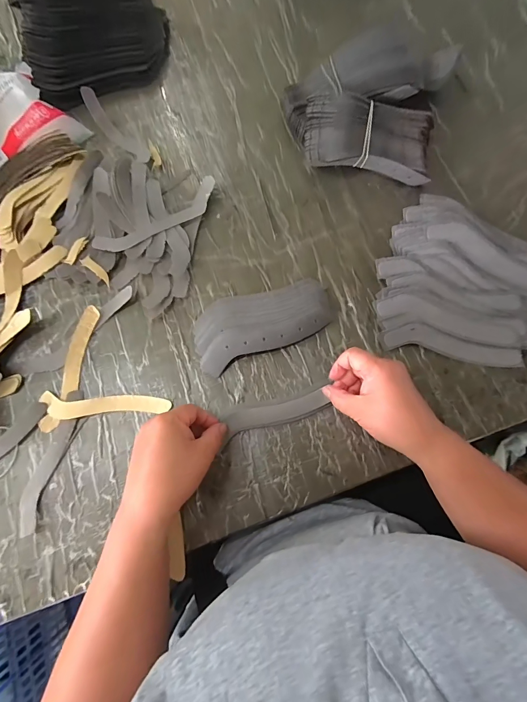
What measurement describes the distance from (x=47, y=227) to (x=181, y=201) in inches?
6.98

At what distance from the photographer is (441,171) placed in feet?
1.541

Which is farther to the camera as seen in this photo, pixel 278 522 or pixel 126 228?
pixel 126 228

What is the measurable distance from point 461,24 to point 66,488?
893 millimetres

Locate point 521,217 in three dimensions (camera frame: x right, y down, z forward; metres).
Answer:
(0.347, -0.180, 0.447)

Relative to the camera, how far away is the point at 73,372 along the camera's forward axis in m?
0.400

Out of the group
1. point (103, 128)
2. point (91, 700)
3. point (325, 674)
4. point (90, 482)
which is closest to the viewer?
point (325, 674)

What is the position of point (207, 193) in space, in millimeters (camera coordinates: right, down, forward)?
(-77, -216, 458)

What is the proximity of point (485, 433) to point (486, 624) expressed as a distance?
23.1 centimetres

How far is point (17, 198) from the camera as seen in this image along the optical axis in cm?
43.7

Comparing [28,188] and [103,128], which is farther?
[103,128]

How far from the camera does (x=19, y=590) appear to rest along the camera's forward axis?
0.341 meters

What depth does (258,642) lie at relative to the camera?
20.5 cm

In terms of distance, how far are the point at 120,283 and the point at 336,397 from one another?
0.306 m

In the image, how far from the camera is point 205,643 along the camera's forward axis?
0.214 meters

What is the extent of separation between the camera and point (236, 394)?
1.286 feet

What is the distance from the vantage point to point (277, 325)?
0.399m

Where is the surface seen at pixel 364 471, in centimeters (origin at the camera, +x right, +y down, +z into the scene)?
(11.1, 13.2, 36.6)

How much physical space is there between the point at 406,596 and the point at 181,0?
2.840ft

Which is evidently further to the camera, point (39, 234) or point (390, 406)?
point (39, 234)

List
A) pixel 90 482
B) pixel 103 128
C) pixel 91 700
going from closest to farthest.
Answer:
1. pixel 91 700
2. pixel 90 482
3. pixel 103 128

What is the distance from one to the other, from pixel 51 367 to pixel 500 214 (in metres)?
0.622

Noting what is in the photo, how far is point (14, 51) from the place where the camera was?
0.536 m
